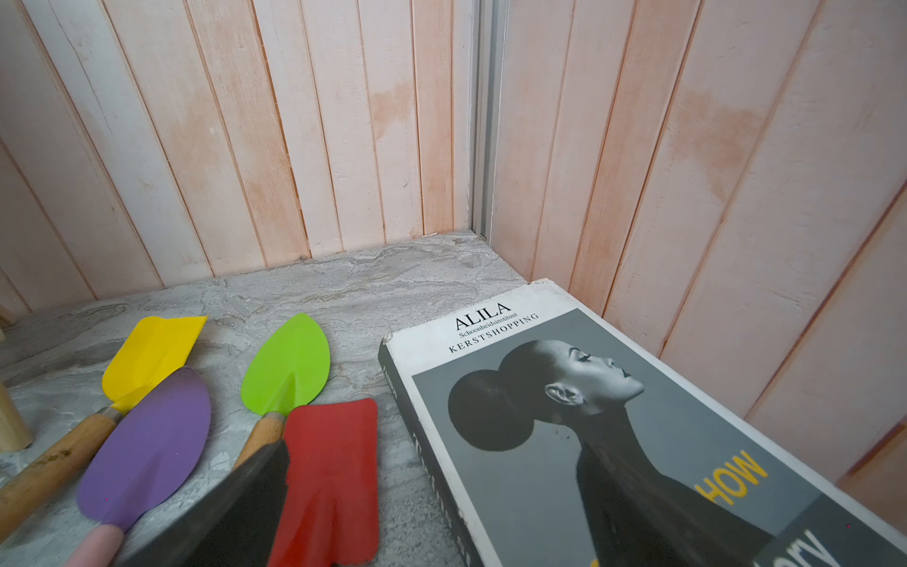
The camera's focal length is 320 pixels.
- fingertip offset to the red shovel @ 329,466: left: 0.070 metres, down: 0.107 metres, forward: 0.072 metres
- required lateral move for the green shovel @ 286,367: left
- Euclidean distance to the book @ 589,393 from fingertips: 0.153 metres
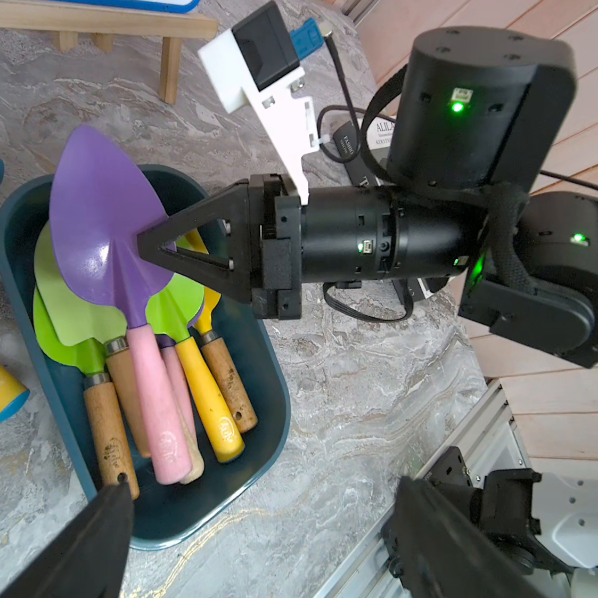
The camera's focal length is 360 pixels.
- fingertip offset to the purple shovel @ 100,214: left: 0.092 metres, up: 0.033 metres, forward: 0.137 metres
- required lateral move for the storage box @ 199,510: left
